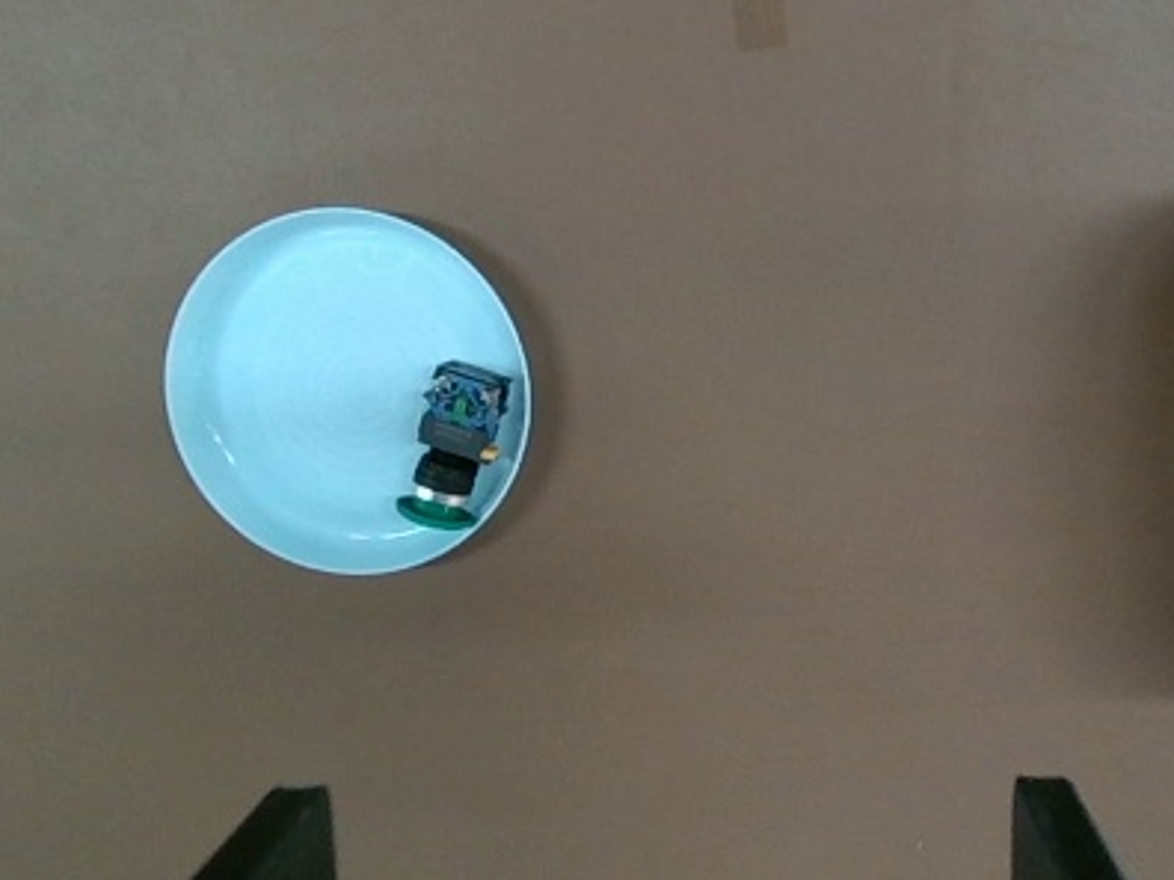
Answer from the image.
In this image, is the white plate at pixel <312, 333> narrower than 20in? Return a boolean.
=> true
